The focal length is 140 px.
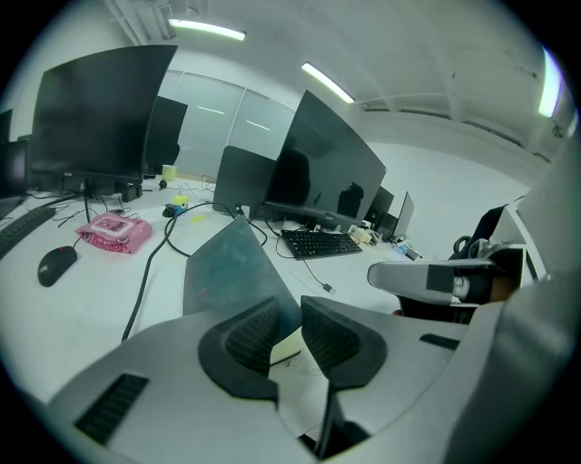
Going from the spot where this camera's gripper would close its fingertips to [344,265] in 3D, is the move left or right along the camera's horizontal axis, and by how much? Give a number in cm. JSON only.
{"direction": "right", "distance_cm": 18.5}

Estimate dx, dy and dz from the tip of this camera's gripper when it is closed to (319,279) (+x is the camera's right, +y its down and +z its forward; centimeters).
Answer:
(6.9, 8.0, 23.6)

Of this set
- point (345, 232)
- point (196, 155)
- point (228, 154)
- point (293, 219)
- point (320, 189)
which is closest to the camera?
point (228, 154)

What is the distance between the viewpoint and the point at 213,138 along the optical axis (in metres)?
2.19

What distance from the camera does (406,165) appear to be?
7.518 feet

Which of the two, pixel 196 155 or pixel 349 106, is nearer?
pixel 196 155

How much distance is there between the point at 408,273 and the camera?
89 mm

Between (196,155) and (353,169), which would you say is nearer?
(353,169)

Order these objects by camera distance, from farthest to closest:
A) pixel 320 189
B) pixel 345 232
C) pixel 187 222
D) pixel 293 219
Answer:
pixel 345 232 → pixel 293 219 → pixel 320 189 → pixel 187 222

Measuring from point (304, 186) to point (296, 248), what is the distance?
209mm

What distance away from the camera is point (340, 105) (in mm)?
2919

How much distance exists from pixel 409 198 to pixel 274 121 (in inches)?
115.15

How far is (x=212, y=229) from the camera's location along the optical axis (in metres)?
0.39

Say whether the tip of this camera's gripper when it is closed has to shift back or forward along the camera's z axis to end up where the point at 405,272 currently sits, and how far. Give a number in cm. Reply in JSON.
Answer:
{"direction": "back", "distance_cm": 1.9}

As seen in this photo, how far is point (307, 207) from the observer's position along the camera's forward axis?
1.655ft

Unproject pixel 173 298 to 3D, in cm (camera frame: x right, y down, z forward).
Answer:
(-18.1, 10.9, 16.4)

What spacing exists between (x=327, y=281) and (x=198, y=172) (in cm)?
303.8

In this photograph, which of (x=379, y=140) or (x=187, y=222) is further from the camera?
(x=379, y=140)

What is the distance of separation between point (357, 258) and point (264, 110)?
3271 mm

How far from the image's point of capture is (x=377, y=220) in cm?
117.9

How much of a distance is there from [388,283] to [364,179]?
63.7cm

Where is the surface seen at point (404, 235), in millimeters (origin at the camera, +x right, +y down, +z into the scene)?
(1314, 73, 1317)

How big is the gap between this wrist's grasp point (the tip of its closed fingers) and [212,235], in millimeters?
340

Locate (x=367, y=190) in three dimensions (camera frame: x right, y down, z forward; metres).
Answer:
(0.405, -0.201, 0.655)

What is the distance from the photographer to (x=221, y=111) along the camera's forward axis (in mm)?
2000

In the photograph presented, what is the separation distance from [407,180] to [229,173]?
3.33m

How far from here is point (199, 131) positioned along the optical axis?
2.00m
